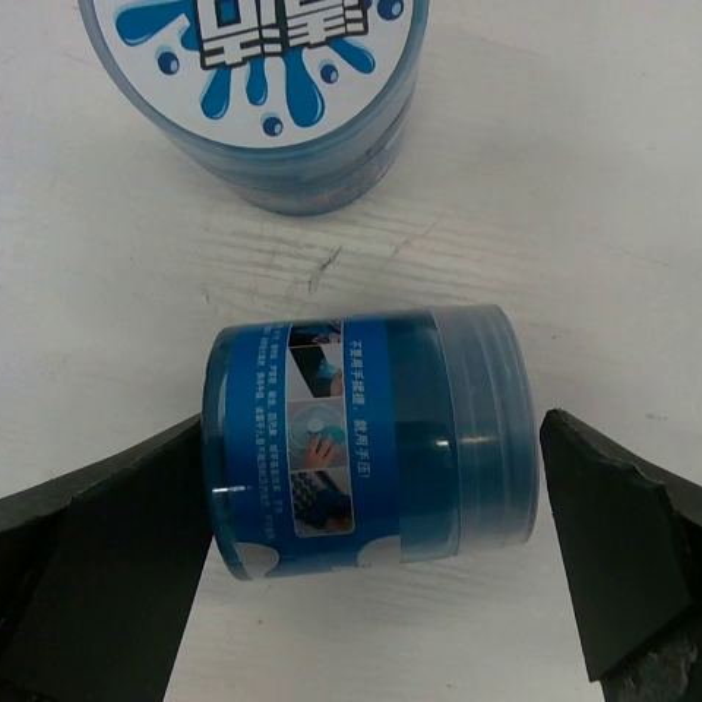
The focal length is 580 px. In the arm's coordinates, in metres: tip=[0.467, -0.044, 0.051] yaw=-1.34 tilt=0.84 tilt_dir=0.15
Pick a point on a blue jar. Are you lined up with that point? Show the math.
Blue jar: pixel (382, 468)
Going straight down, the gripper lands at: (387, 423)
Offset right in the image ~ -0.002 m
Offset up in the image ~ -0.005 m
Image right, in the arm's axes = (cos(yaw), sin(yaw)) = (cos(-1.34), sin(-1.34)) = (0.229, -0.973)
Image up, in the arm's axes = (-sin(yaw), cos(yaw)) = (0.973, 0.229)
Move = offset right * image right + offset up * image up = -0.002 * (0.229, -0.973) + (-0.005) * (0.973, 0.229) = (-0.005, 0.001) m
Goal = tip + move = (0.467, -0.044) + (-0.005, 0.001) = (0.462, -0.043) m
Distance to move = sqrt((-0.005)**2 + 0.001**2) = 0.005 m
Lined up (within 0.02 m)? 0.005 < 0.02, so yes
